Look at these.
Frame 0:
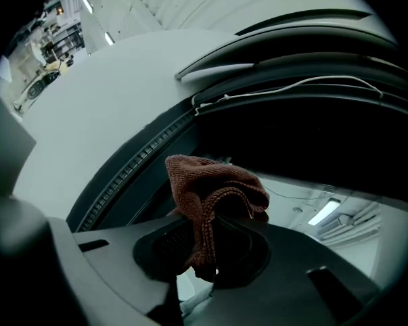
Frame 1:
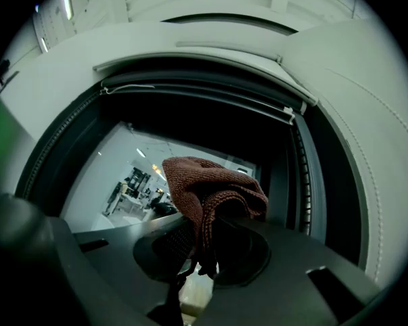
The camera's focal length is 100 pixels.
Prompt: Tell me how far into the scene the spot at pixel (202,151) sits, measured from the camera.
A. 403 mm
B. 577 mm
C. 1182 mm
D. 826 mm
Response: A

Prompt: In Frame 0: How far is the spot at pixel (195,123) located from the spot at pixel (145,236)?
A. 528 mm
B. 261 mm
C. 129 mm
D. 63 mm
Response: B

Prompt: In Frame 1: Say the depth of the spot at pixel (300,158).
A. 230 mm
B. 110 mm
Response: B

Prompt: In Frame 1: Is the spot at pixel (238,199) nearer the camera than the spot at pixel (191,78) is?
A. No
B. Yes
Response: B

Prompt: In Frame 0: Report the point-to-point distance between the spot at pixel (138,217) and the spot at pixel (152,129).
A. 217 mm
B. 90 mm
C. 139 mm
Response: A

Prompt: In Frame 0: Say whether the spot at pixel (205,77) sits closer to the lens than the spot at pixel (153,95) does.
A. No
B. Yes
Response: A

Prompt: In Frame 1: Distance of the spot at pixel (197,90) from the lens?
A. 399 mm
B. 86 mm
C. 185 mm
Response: C

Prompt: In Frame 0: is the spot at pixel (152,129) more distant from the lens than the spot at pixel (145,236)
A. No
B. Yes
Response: B

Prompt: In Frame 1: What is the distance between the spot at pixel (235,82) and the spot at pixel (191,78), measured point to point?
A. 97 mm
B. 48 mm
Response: A

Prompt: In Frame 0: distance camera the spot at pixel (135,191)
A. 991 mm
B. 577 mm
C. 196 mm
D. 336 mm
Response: C

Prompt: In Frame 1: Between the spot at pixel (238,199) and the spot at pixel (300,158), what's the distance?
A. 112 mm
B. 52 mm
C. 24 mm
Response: A

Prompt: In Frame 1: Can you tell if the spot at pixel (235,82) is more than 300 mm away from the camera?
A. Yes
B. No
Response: B

